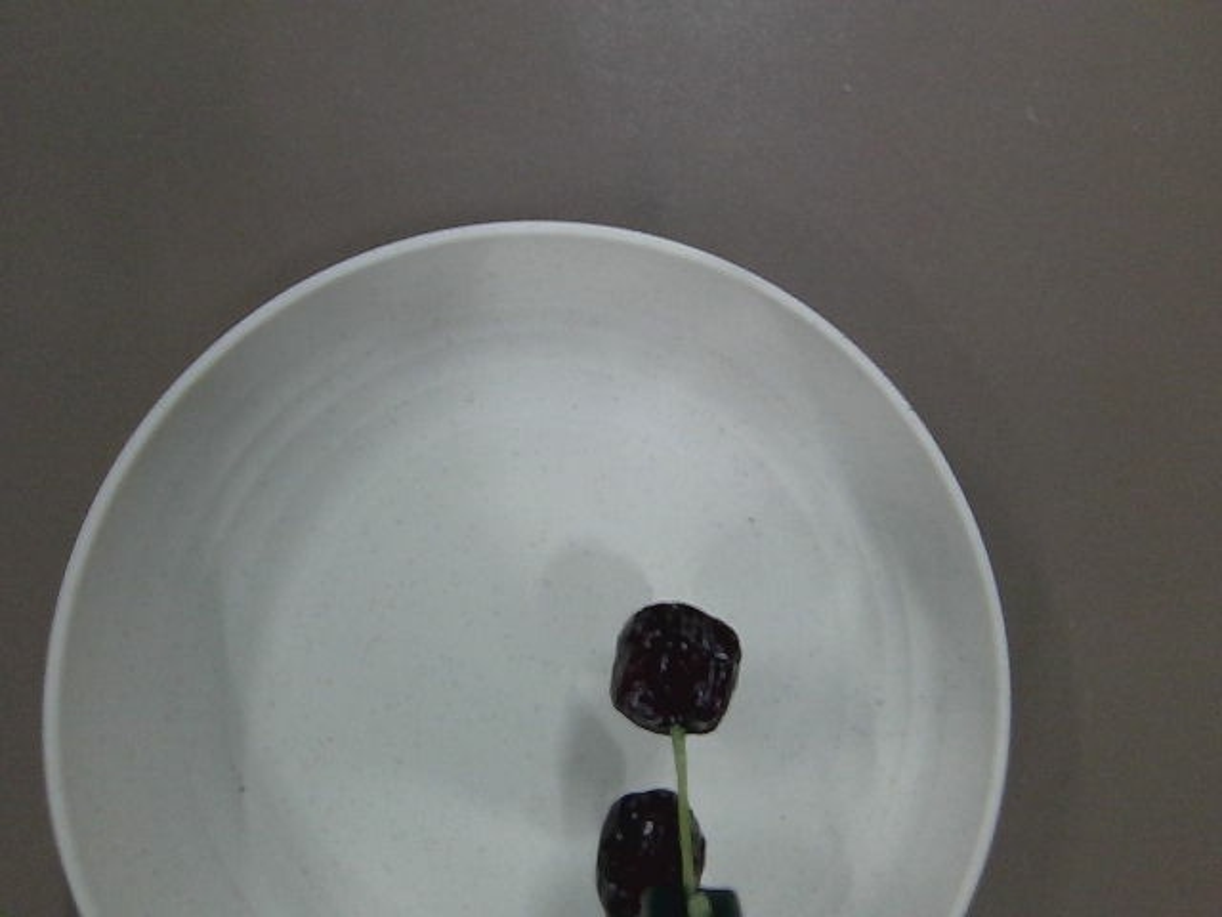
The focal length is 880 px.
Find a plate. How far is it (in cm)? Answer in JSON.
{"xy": [367, 554], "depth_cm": 20.5}
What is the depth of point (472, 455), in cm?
21.0
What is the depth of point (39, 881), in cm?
19.4
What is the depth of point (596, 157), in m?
0.226
